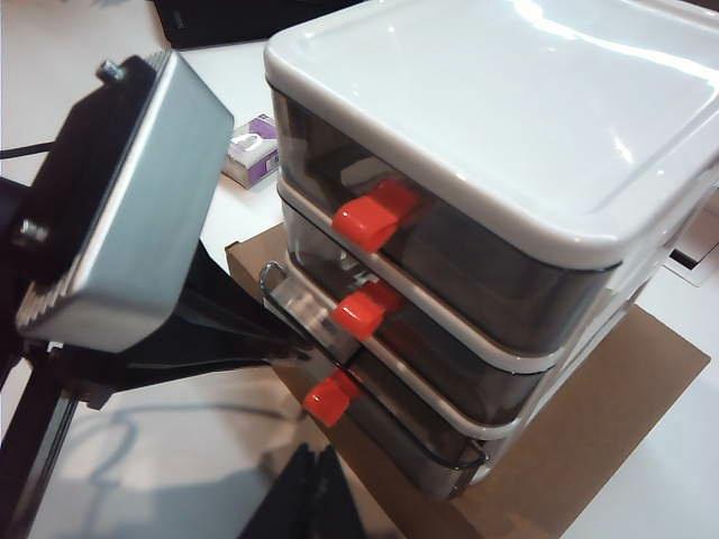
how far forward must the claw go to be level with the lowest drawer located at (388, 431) 3.5 inches more.
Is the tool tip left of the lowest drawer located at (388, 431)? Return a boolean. true
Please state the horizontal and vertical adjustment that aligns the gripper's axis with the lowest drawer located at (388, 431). You'd move 0.7 inches to the right and 3.6 inches down.
